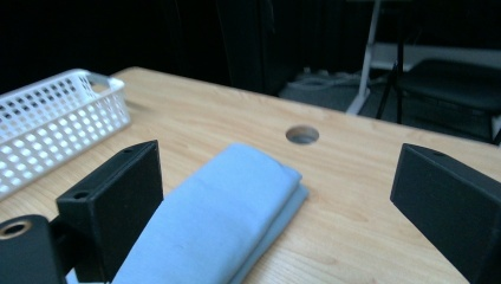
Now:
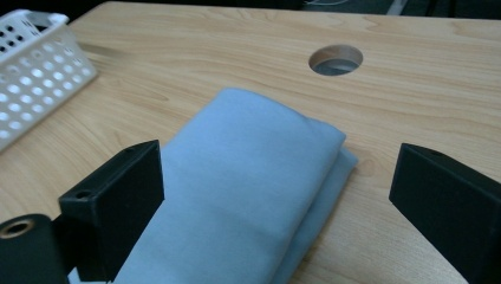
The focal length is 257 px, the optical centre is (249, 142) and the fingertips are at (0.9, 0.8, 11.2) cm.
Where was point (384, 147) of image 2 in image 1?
[326, 188]
